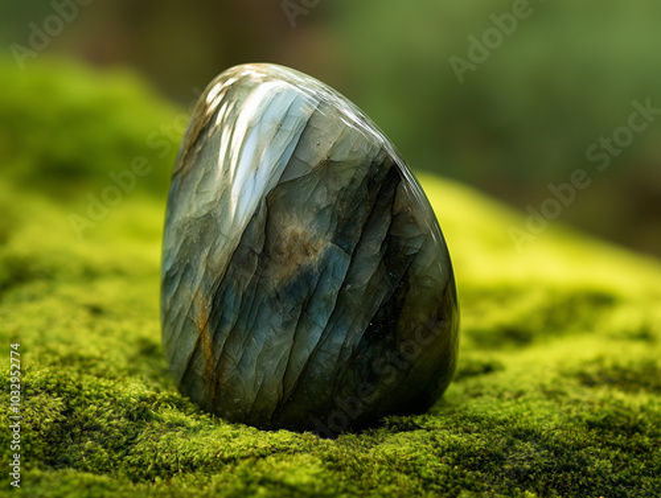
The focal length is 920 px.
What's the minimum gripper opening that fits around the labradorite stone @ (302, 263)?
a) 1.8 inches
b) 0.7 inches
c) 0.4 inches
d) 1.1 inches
a
